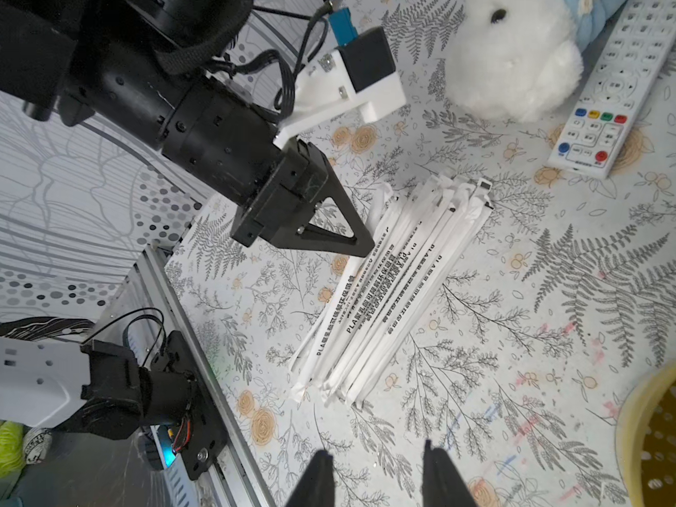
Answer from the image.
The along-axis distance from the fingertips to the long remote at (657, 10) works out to 29.2 centimetres.
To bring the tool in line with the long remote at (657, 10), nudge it right.
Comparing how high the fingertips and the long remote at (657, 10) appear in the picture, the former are lower.
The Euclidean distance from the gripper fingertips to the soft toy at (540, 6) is 32.5 centimetres.
